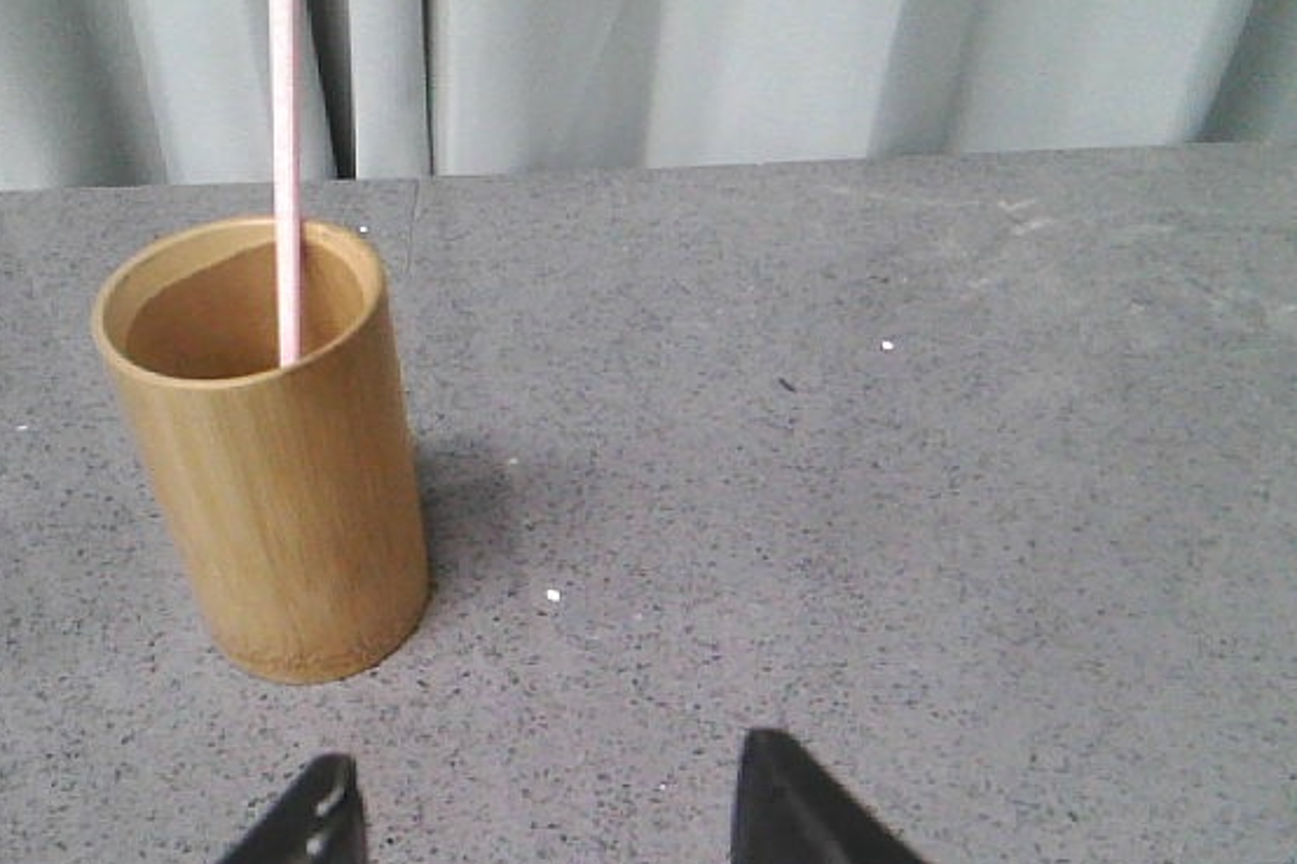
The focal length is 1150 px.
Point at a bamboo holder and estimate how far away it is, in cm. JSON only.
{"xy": [279, 469], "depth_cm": 31.1}
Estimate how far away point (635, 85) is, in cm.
63.7
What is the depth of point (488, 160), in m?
0.62
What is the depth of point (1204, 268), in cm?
54.5
